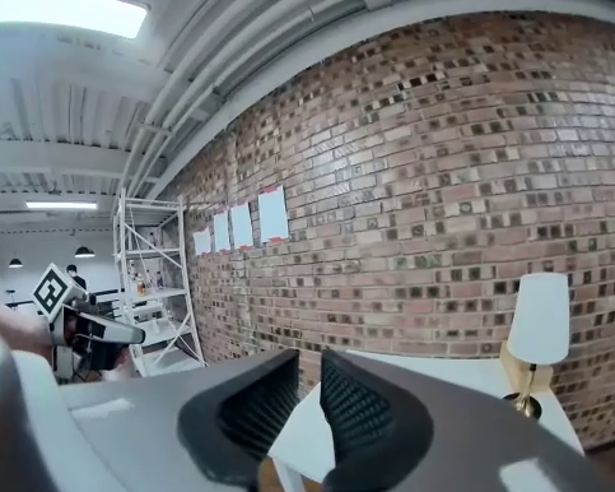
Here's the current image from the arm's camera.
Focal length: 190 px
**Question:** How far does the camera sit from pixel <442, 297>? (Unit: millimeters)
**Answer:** Seen from the camera, pixel <442, 297> lies at a depth of 633 millimeters.

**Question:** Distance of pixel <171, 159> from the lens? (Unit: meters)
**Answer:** In camera coordinates, pixel <171, 159> has a depth of 2.14 meters.

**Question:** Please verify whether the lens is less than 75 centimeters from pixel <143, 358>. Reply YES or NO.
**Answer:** NO.

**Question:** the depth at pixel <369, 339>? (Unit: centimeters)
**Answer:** The camera sees pixel <369, 339> at a depth of 80 centimeters.

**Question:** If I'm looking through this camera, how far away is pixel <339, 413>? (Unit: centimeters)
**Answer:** Pixel <339, 413> appears at a camera distance of 8 centimeters.

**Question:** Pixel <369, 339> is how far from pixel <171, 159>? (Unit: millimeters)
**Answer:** The distance from pixel <171, 159> to pixel <369, 339> is 2947 millimeters.

